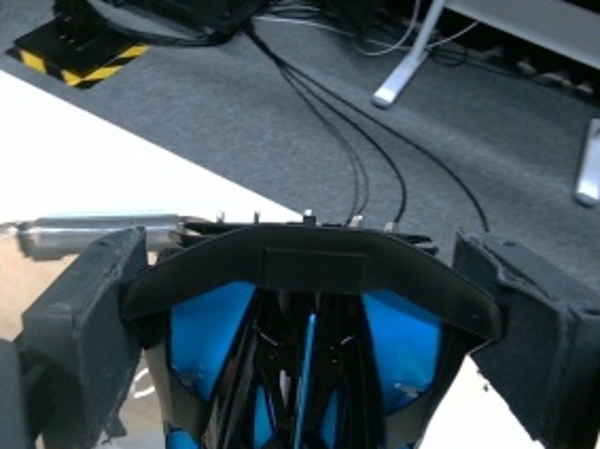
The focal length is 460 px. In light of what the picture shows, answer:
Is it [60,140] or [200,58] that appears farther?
[200,58]

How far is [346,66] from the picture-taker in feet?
5.768

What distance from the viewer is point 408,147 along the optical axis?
1.538 metres

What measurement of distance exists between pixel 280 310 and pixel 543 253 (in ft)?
4.772

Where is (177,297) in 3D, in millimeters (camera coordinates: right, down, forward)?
(-20, 12, 73)

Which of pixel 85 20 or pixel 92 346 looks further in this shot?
pixel 85 20

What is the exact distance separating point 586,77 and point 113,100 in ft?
5.957

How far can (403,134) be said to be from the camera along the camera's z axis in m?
1.575

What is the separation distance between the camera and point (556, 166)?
1.623 metres

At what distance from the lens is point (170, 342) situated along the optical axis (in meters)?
0.081

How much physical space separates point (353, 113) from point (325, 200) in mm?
423

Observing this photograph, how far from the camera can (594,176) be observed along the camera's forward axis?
5.100 ft

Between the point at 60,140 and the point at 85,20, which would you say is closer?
the point at 60,140

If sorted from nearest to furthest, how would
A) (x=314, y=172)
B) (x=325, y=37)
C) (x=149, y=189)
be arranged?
(x=149, y=189) < (x=314, y=172) < (x=325, y=37)

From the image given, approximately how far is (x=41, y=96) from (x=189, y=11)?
130.5 cm

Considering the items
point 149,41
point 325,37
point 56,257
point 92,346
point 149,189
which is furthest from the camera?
point 325,37

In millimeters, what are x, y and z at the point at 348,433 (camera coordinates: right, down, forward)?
(9, 39, 86)

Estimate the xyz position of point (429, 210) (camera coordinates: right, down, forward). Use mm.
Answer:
(372, -40, 1379)

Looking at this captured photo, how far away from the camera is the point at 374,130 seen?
1557 mm

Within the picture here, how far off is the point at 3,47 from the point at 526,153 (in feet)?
5.878

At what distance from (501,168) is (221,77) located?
38.67 inches

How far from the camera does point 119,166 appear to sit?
1.498 ft

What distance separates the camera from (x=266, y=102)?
1.540 metres
